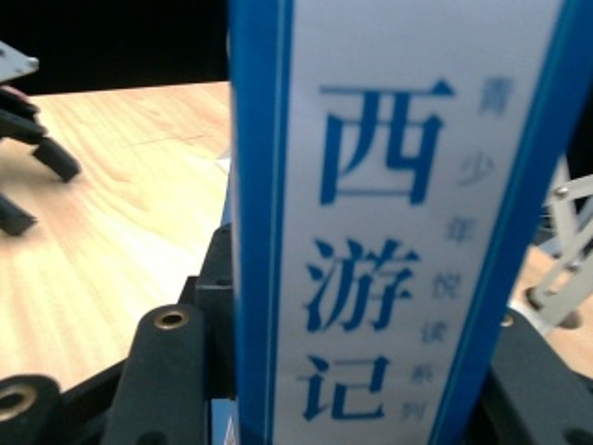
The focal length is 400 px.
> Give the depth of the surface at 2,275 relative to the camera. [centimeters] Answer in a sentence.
The surface at 2,275 is at a depth of 26.8 cm.
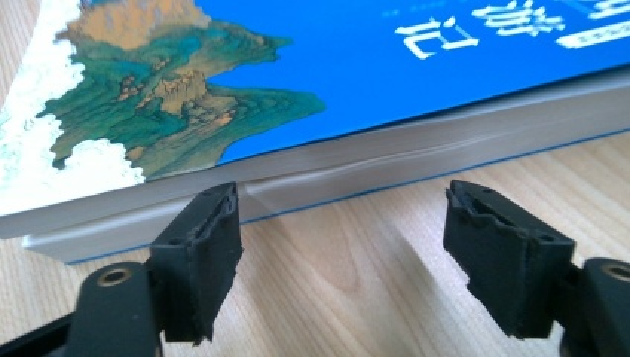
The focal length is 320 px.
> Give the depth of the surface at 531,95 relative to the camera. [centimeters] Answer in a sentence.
The surface at 531,95 is at a depth of 10.2 cm.
